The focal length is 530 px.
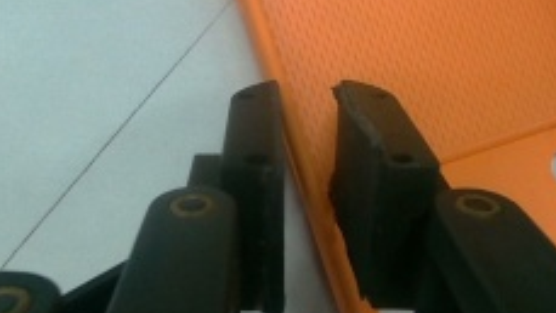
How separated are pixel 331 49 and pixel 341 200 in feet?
0.11

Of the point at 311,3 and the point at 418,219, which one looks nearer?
the point at 418,219

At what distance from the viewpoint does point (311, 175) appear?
102mm

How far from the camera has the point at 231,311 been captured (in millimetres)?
58

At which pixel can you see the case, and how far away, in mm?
[435, 6], 119 mm

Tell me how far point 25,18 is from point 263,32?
2.00 inches

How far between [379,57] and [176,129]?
0.153 feet

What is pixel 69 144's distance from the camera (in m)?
0.11

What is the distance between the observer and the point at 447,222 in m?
0.07

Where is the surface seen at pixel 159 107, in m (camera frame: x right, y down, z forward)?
(-0.026, -0.010, 0.115)

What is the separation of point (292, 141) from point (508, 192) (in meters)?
0.05

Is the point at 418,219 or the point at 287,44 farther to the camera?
the point at 287,44

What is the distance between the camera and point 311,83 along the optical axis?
107 millimetres

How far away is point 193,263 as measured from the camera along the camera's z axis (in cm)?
6.1

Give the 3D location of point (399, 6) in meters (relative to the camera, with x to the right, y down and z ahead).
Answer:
(0.027, -0.033, 0.118)

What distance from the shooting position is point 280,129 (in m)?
0.09

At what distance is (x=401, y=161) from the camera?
77 mm
